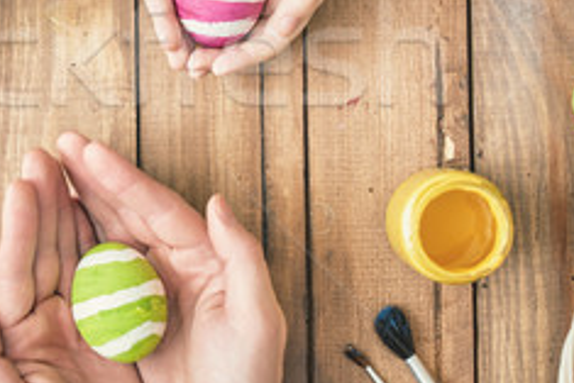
The yellow paint jar near <450, 225> is at a depth of 25.1 in.
The camera is separated from the spot at pixel <374, 110> by 26.5 in.
The spot at pixel <470, 369> appears at a camera distance of 26.3 in.
